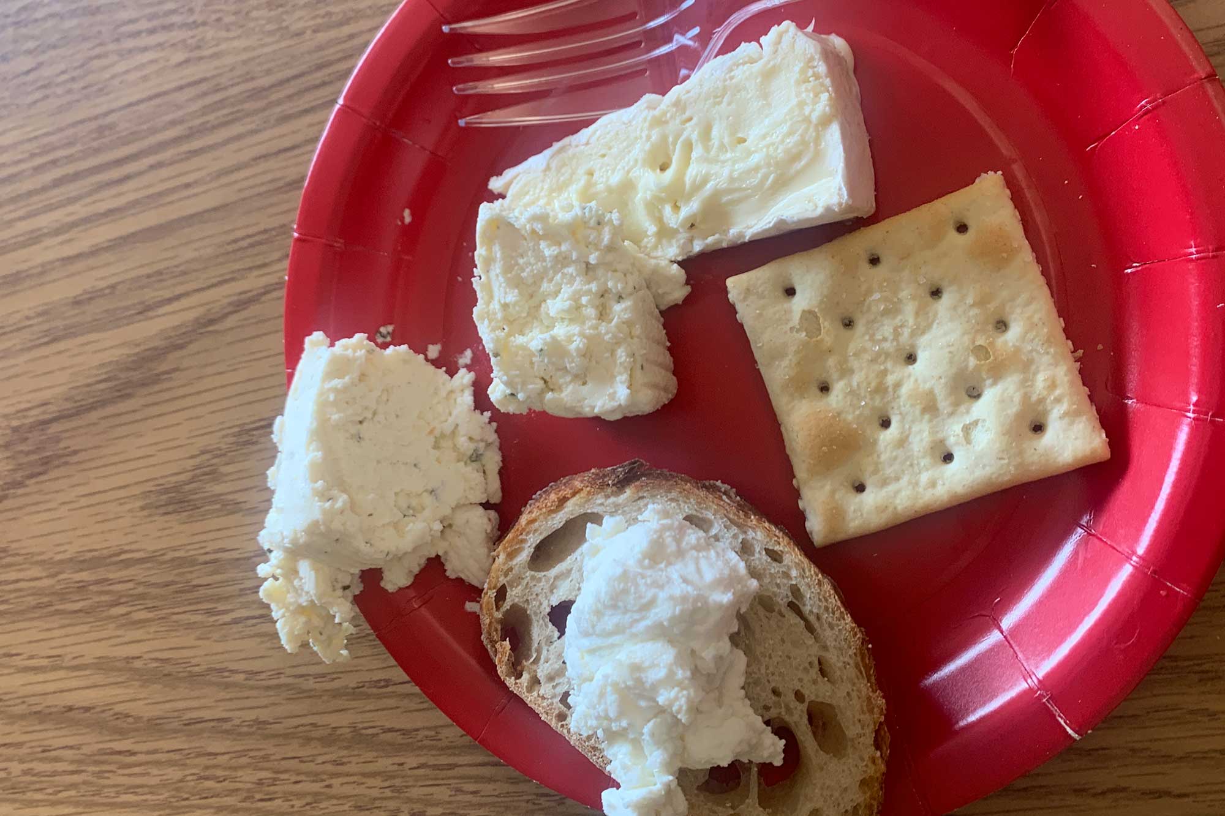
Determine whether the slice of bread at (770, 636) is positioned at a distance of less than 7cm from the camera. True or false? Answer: false
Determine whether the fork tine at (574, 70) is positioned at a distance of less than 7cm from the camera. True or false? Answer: false
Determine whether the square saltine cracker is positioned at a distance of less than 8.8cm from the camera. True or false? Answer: false
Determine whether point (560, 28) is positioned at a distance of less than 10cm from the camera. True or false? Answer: false
